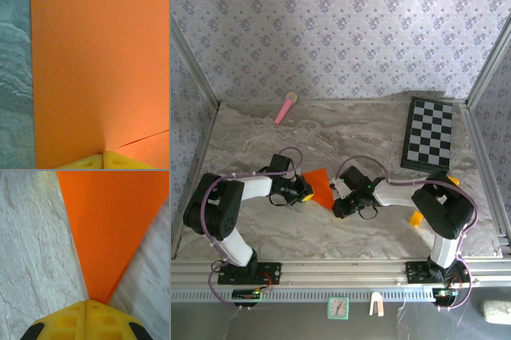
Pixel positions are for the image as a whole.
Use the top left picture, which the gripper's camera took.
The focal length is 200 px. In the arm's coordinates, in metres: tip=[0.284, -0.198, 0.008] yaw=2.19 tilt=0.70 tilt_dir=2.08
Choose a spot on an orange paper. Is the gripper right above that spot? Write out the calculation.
Orange paper: at (124, 56)
Going straight down, the gripper lands at: (98, 162)
Error right in the picture ≈ 0.006 m
Error up in the picture ≈ 0.053 m
Picture right, in the arm's axes = (cos(yaw), sin(yaw)) = (cos(2.19), sin(2.19)) = (-0.580, 0.814)
Picture up, in the arm's axes = (-sin(yaw), cos(yaw)) = (-0.814, -0.580)
Move = error right × picture right + error up × picture up = 0.006 × (-0.580, 0.814) + 0.053 × (-0.814, -0.580) = (-0.047, -0.026) m
New position = tip + move = (0.284, -0.198) + (-0.047, -0.026) = (0.237, -0.224) m
Distance to move = √((-0.047)² + (-0.026)²) = 0.054 m
Lined up (within 0.02 m)? 0.054 ≥ 0.02, so no
